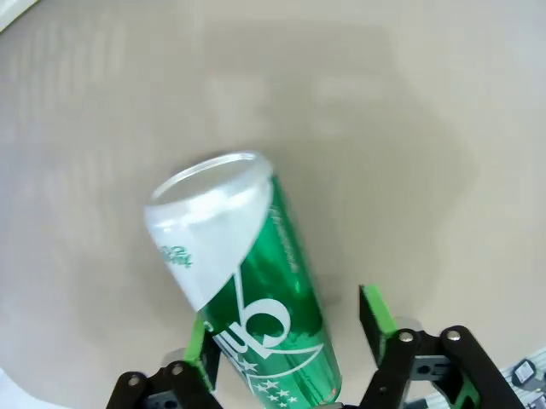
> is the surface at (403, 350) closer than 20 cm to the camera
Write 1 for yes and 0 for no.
1
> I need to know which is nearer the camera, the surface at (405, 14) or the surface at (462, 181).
the surface at (405, 14)
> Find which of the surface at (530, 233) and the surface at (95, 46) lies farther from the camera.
the surface at (530, 233)
